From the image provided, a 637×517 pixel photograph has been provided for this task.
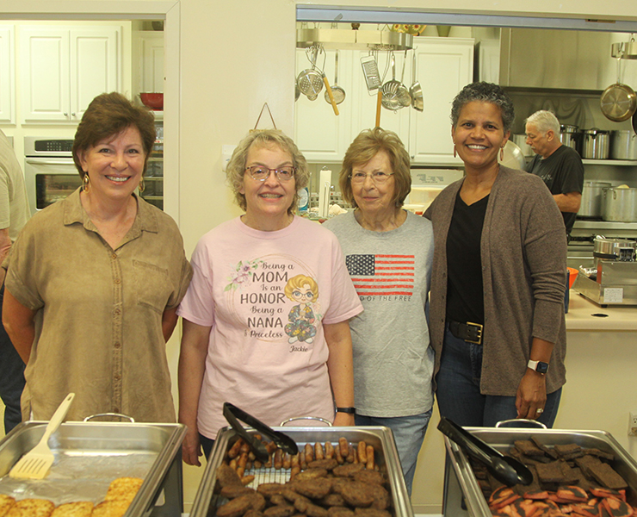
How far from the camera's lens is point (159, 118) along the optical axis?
4.12m

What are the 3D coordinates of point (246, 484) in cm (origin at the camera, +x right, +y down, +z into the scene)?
(-14, 43, 103)

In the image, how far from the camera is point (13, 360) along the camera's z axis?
216cm

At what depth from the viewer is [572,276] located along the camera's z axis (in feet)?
8.63

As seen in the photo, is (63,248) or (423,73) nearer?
(63,248)

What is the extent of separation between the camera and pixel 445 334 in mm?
1813

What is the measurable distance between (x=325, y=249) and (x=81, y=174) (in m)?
0.70

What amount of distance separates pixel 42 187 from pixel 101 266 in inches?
137

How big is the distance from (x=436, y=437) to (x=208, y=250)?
58.7 inches

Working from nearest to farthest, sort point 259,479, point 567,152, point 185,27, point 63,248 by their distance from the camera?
point 259,479 → point 63,248 → point 185,27 → point 567,152

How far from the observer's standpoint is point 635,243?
2691 mm

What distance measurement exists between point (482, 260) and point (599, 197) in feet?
13.0

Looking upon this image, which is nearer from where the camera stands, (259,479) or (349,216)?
(259,479)

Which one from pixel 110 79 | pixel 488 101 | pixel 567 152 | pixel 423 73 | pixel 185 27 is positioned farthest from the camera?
pixel 423 73

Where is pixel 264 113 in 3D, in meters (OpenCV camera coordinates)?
(-0.22, -0.60, 2.24)

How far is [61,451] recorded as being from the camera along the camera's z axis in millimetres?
1132

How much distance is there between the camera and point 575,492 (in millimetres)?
1029

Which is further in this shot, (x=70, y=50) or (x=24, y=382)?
(x=70, y=50)

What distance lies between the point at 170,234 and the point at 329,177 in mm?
2030

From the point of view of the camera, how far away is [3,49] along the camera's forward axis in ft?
14.3

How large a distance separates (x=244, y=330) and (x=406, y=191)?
28.0 inches

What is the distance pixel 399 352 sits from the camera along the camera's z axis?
172 cm

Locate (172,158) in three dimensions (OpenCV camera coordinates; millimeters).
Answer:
(-603, -411, 2238)
